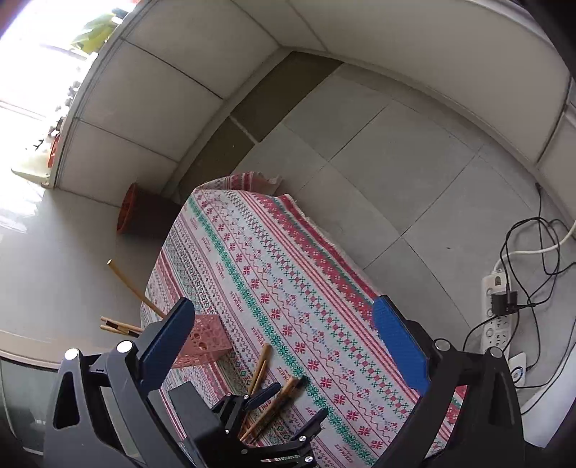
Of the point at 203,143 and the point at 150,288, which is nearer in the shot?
the point at 150,288

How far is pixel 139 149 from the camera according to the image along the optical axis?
2.768ft

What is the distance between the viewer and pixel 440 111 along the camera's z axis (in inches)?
16.14

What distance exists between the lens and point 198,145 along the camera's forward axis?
102.6 centimetres

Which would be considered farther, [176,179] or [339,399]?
[176,179]

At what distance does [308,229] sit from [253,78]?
0.969 m

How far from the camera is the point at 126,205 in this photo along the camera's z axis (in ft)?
3.087

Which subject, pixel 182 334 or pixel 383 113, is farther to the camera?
pixel 383 113

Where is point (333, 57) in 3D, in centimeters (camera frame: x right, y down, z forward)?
(19.4, -70.8, 63.8)

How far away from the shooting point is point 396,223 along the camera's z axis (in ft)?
1.483

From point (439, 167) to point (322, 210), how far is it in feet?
1.068

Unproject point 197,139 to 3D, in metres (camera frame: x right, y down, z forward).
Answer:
(-0.441, -0.503, 0.992)

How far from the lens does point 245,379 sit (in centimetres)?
29.0

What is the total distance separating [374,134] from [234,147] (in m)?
0.602

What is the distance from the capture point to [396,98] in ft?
1.619

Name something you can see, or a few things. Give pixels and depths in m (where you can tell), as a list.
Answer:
- power strip [489,332]
- tiled floor [378,144]: 0.511 m
- holder [205,340]: 0.291 m

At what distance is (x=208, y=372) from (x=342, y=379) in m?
0.261

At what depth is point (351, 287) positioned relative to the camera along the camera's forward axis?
9.83 inches
